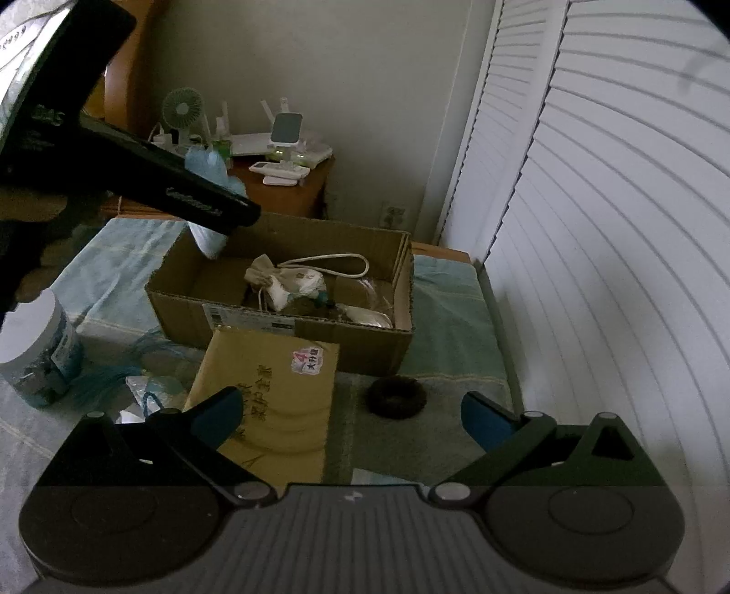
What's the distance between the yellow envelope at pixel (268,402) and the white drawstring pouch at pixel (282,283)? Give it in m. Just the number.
0.149

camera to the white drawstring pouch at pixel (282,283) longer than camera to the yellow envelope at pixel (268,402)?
yes

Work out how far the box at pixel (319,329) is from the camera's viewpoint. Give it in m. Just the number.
0.250

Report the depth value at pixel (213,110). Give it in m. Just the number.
0.787

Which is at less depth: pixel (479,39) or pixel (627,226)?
pixel (627,226)

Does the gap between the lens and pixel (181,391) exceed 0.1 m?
yes

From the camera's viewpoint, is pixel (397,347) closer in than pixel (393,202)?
yes

